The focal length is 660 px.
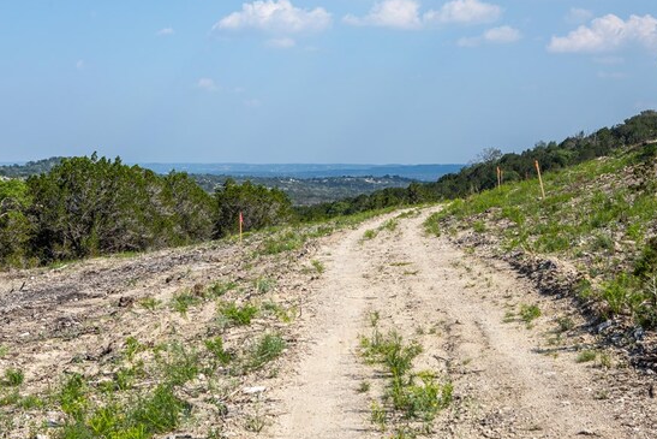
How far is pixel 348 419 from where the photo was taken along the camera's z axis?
23.0 feet

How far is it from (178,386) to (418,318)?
14.1 feet

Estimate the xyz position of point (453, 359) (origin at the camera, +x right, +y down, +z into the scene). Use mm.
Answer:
(1638, 1829, 8791)

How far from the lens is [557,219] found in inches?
731

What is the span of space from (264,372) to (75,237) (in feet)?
105

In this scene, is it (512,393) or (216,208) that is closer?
(512,393)

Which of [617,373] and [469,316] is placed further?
[469,316]

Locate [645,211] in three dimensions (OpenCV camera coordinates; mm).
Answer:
(7607, -204, 16155)

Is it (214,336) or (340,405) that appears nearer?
(340,405)

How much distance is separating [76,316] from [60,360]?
10.9 feet

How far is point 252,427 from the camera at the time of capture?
6.86m

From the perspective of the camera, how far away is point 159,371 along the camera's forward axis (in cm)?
947

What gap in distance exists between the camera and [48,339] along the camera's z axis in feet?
39.4

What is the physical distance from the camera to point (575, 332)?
9.21 meters

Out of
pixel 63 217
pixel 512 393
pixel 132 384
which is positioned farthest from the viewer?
pixel 63 217

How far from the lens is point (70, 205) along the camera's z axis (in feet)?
124

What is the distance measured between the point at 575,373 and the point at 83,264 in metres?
22.8

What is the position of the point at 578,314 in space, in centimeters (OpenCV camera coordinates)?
(367, 140, 990)

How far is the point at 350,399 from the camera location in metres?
7.58

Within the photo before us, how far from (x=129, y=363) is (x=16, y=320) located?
5.51m

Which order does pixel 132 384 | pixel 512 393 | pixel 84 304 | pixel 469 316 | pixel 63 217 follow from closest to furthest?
pixel 512 393 → pixel 132 384 → pixel 469 316 → pixel 84 304 → pixel 63 217

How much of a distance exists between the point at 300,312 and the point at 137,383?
3.72 meters

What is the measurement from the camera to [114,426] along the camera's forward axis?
726 cm
